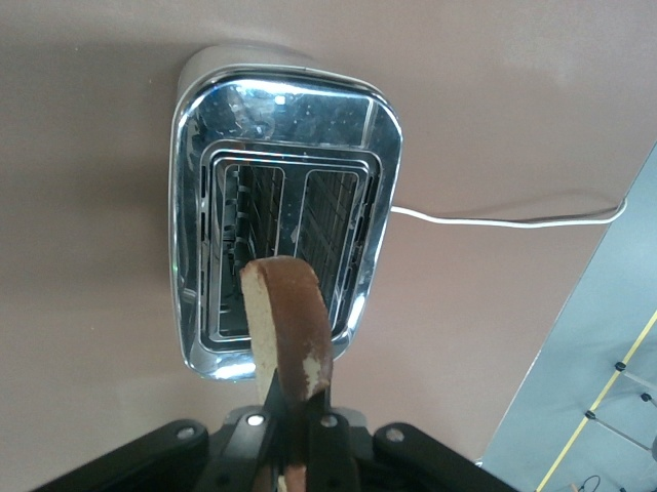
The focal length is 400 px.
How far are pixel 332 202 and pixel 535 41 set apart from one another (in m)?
0.35

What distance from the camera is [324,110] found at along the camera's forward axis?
24.3 centimetres

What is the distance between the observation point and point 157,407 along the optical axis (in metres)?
0.56

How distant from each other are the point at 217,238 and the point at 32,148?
239 millimetres

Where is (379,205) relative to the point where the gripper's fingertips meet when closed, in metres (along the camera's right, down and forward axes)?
(0.046, -0.091, 0.129)

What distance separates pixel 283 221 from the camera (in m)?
0.28

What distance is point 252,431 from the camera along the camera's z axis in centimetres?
11.3

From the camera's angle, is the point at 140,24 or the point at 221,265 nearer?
the point at 221,265

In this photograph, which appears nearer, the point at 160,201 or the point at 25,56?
the point at 25,56

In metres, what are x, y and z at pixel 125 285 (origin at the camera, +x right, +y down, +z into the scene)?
(-0.238, 0.044, 0.458)

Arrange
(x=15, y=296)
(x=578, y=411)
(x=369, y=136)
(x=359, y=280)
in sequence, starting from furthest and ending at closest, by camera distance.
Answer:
1. (x=578, y=411)
2. (x=15, y=296)
3. (x=359, y=280)
4. (x=369, y=136)

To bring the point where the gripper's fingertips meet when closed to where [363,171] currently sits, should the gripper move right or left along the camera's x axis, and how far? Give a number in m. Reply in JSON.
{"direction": "right", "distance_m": 0.033}

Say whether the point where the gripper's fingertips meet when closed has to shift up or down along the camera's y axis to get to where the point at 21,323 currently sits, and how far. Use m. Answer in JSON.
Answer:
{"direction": "down", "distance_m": 0.026}

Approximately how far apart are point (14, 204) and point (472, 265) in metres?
0.58

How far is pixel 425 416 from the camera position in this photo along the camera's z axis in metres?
0.78

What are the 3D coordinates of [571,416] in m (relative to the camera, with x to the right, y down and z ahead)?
(1.748, 1.234, 2.864)

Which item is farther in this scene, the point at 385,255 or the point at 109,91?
the point at 385,255

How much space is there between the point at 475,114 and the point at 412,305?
291 mm

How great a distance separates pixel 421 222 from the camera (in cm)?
54.3

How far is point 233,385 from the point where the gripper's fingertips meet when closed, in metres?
0.47

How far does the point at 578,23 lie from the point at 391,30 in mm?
241

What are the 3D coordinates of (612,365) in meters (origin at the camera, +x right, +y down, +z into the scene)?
(1.908, 0.801, 2.669)

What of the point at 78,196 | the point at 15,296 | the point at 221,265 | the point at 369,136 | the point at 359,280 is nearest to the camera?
the point at 369,136

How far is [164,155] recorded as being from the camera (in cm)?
40.3

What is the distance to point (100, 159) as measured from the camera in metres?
0.39

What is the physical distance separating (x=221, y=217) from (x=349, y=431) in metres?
0.18

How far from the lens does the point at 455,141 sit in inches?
19.54
